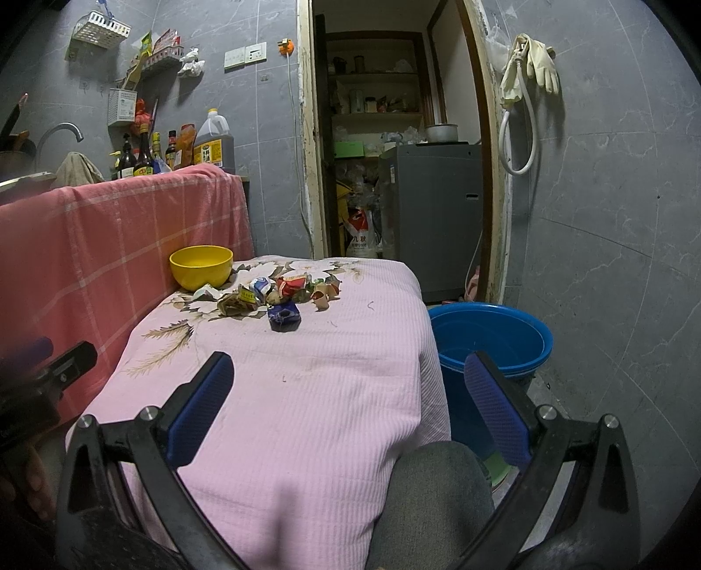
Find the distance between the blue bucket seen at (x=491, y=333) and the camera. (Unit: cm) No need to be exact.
54 cm
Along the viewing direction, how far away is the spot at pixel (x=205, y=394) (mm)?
80 mm
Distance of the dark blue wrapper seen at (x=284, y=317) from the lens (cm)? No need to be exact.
35 cm
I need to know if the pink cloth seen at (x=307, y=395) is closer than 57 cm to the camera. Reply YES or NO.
YES
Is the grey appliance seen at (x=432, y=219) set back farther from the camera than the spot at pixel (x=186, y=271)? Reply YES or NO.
YES
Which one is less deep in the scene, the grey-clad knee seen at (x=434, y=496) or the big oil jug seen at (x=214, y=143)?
the grey-clad knee
